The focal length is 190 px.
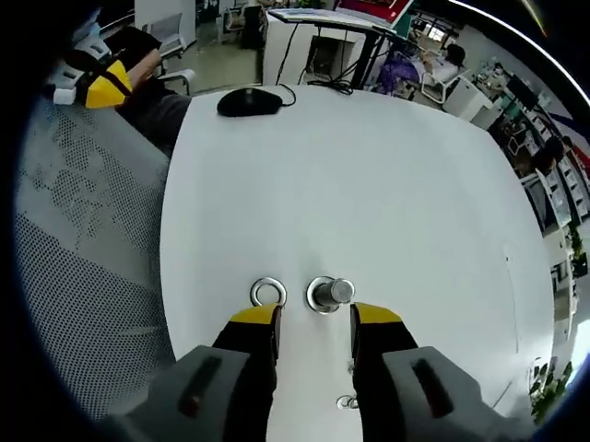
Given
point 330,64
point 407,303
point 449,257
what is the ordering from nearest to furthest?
1. point 407,303
2. point 449,257
3. point 330,64

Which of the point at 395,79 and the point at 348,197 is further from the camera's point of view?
the point at 395,79

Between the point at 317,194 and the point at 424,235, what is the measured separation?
0.159m

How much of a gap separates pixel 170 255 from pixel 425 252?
1.029 feet

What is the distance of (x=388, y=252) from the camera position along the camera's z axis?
0.709 feet

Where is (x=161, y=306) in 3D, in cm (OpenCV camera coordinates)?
(-17.6, 10.5, 16.9)

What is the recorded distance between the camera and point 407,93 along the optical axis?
62.83 inches

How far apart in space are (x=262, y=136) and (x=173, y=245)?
19.4 cm

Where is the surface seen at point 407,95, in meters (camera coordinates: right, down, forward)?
(1.128, -1.399, 1.642)

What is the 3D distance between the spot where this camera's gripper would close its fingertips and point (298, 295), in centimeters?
6.1

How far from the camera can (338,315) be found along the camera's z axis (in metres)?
0.178

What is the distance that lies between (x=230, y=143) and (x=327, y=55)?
7.340 ft

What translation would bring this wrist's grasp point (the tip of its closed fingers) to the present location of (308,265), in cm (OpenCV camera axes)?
(-1.0, -0.8, 6.9)

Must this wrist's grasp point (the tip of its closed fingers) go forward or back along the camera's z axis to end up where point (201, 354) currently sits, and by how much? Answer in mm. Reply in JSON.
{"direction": "back", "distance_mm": 77}

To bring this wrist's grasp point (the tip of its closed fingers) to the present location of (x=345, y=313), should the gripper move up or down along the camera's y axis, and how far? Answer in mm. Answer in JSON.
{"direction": "down", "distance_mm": 40}

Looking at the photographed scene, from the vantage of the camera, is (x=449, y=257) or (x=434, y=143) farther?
(x=434, y=143)

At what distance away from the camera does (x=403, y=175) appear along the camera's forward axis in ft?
0.907

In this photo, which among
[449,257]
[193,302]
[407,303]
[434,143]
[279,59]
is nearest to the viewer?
[193,302]

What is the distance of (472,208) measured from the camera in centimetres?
28.3

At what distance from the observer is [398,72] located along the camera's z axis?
1.300 m

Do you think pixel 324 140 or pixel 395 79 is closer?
pixel 324 140

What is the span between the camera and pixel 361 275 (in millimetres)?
200

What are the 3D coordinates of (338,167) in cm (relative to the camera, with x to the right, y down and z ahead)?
(4.3, -7.3, 26.0)

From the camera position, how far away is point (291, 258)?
0.197m

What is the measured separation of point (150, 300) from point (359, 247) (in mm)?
259

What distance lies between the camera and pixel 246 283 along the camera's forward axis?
0.587ft

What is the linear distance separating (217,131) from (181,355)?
0.310m
